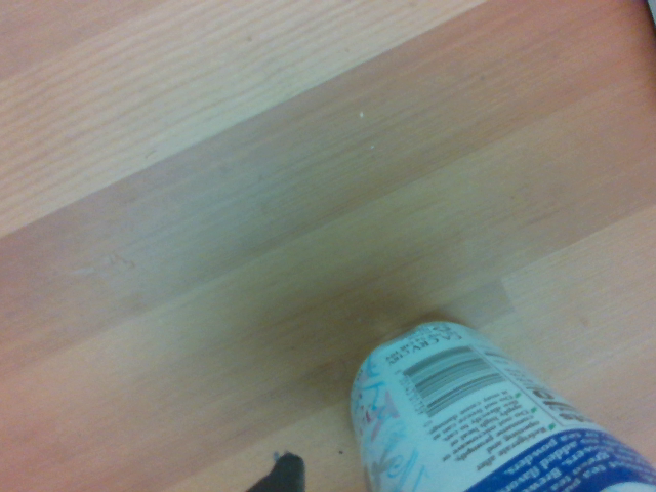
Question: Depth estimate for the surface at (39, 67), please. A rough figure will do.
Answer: roughly 8 inches

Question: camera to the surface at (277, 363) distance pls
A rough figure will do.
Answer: roughly 8 inches

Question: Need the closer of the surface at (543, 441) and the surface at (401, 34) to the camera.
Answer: the surface at (543, 441)

